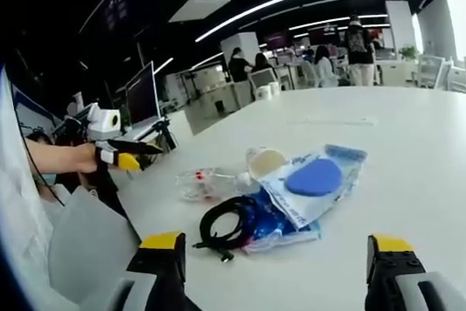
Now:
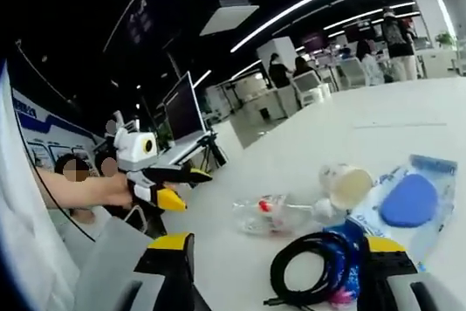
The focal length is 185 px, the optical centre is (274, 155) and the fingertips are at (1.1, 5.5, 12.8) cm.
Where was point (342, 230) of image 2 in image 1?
[257, 196]
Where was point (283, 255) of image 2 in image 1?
[211, 213]
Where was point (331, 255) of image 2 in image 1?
[245, 214]
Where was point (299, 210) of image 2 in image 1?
[225, 179]
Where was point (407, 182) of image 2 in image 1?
[316, 163]
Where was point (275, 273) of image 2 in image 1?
[203, 226]
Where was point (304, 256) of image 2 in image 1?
[227, 215]
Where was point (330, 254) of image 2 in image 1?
[244, 213]
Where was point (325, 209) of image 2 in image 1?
[244, 180]
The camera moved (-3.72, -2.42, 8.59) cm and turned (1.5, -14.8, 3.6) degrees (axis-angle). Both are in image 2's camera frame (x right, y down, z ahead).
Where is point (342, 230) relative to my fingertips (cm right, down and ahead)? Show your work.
Match in image 1: (257, 196)
Lens distortion: too large to triangulate
Estimated depth ≈ 22.9 cm
Right of the camera ≈ 9.4 cm
Down from the camera ≈ 10.3 cm
Offset = (right, down, depth) − fingertips = (9.4, 10.3, 22.9) − (1.1, 5.5, 12.8) = (8.3, 4.8, 10.1) cm
Would closing now pinch that exact spot? no
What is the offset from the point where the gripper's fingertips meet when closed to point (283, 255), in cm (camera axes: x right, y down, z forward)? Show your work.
Match in image 1: (211, 213)
Lens distortion: too large to triangulate
Estimated depth ≈ 23.4 cm
Right of the camera ≈ 1.2 cm
Down from the camera ≈ 14.1 cm
Offset = (right, down, depth) − fingertips = (1.2, 14.1, 23.4) − (1.1, 5.5, 12.8) = (0.1, 8.6, 10.6) cm
Would closing now pinch that exact spot? no
